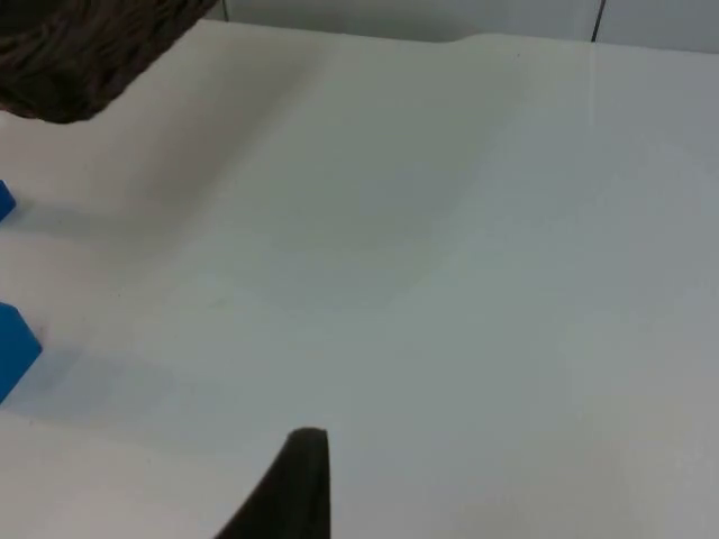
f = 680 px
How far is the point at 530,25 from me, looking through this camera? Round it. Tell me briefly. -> 0.72 m or so.
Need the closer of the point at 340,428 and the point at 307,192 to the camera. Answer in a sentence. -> The point at 340,428 sits closer.
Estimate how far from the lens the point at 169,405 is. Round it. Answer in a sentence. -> I'd estimate 0.44 m.
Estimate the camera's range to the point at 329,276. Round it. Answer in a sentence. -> The camera is 0.51 m from the point at 329,276.
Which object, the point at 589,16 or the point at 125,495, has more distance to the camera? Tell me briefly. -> The point at 589,16.
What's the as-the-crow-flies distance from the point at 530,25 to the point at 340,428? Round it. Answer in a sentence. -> It's about 0.50 m.
